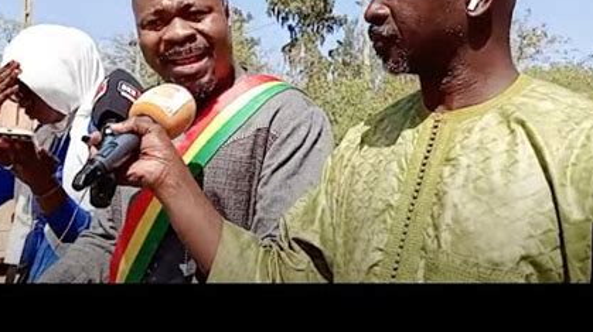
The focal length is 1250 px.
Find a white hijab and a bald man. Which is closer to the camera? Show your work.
White hijab: pixel (64, 92), depth ≈ 296.5 cm
Bald man: pixel (235, 166), depth ≈ 256.2 cm
Comparison: 256.2 < 296.5
Answer: bald man
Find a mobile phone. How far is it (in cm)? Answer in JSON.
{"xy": [10, 133], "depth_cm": 272.7}
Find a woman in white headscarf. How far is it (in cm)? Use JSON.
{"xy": [53, 151], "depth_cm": 291.2}
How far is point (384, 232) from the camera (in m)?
2.270
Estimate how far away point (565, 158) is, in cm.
211.8
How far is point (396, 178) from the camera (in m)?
2.296
